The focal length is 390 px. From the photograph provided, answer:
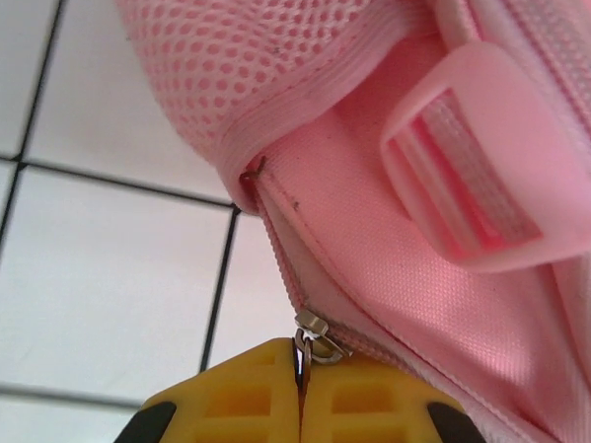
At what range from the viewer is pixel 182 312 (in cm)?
18.4

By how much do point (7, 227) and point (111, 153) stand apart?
0.056 meters

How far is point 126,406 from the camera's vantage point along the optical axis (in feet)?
0.583

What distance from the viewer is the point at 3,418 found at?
0.551 ft

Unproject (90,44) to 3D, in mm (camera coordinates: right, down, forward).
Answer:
(-98, -84, 182)

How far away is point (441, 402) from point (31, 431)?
187 millimetres

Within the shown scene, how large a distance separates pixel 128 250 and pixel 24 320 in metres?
0.054

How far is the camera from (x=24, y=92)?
17.5 cm

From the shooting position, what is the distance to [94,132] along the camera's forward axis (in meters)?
0.181

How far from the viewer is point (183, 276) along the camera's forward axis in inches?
7.29

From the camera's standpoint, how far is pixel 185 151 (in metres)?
0.189

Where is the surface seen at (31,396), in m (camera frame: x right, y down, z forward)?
(-0.118, 0.078, 0.170)

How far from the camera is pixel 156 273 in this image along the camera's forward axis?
0.183 m

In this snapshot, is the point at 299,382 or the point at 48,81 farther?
the point at 48,81

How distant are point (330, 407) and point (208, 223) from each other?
0.452ft

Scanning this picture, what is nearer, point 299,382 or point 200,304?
point 299,382

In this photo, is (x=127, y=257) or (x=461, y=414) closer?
(x=461, y=414)

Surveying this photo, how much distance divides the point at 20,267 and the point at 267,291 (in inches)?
4.43

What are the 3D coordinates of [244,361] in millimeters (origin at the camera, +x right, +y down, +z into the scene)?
(-10, 29, 79)

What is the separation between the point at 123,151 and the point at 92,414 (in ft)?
0.400

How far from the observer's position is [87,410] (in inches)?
6.87
